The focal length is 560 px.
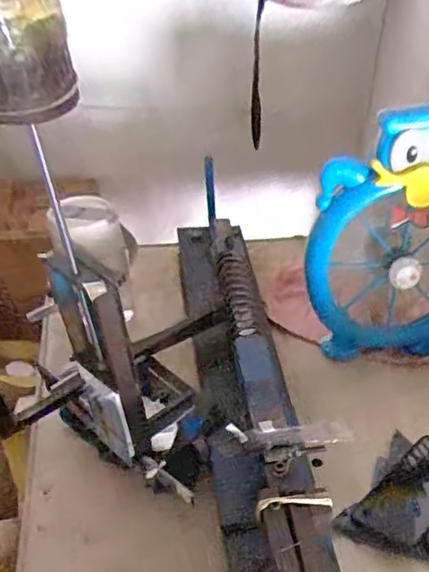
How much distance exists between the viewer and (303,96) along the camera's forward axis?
1266 millimetres

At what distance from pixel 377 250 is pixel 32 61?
1.540 feet

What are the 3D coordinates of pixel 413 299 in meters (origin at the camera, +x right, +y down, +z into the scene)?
(0.289, 0.021, 0.789)

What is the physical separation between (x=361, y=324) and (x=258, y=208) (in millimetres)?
839

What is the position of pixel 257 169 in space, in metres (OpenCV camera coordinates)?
(0.119, -0.257, 1.472)

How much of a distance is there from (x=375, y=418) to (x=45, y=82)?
556 millimetres

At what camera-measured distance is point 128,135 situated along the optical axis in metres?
1.407

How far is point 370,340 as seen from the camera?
75.1 centimetres

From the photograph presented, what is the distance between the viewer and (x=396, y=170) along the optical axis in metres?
0.626

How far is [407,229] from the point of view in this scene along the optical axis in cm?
67.6

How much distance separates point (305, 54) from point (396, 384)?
0.677 m

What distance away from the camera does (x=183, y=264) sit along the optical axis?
2.980 feet

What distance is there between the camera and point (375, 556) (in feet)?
1.645

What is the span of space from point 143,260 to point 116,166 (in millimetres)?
600

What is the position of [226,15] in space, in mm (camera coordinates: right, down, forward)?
(40, -457, 1184)

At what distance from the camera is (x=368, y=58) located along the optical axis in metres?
1.176

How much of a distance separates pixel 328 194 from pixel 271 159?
795mm

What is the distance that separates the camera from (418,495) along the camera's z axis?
1.744ft
